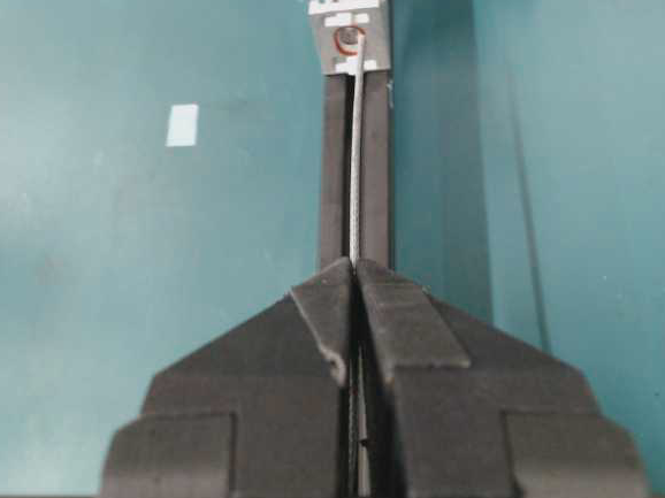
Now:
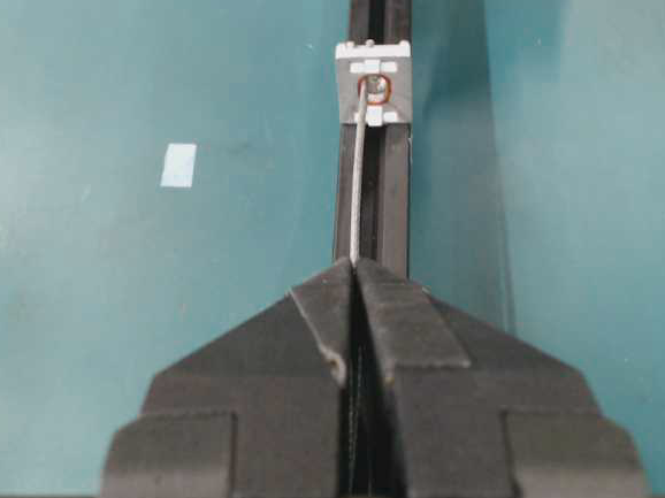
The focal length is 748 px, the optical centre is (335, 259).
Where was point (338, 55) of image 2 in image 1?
[311, 11]
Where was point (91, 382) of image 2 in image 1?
[115, 335]
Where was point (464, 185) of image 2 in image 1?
[450, 124]
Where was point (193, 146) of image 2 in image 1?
[195, 106]
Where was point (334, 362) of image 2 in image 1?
on the gripper
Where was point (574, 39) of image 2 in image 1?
out of view
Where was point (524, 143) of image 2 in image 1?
[507, 77]
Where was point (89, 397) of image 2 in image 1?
[114, 348]
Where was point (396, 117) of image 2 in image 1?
[375, 65]
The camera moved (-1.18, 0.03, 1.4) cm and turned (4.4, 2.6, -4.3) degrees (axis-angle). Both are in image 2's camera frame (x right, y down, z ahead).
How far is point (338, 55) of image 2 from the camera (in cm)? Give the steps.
Same point in image 1: (311, 11)
Lens distortion: small
With the camera's turn undone = (311, 11) rotated by (-4.4, -2.6, 4.3) degrees = (294, 71)
Parallax in x = 294 − 338 = -44 px
Pixels from centre = 294 − 335 = -41 px
Depth = (focal length × move right − pixels from centre × move ahead) / parallax = (748 × (-1.18) − (-41) × 1.4) / (-44) = (-882.64 − (-57.4)) / (-44) = -825.24 / (-44) = 18.8 cm
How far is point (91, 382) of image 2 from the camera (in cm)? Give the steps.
Same point in image 1: (115, 335)
Lens distortion: small
With the camera's turn undone = (115, 335) rotated by (-4.4, -2.6, 4.3) degrees = (68, 377)
Parallax in x = 68 − 91 = -23 px
Pixels from centre = 68 − 335 = -267 px
Depth = (focal length × move right − pixels from centre × move ahead) / parallax = (748 × (-1.18) − (-267) × 1.4) / (-23) = (-882.64 − (-373.8)) / (-23) = -508.84 / (-23) = 22.1 cm
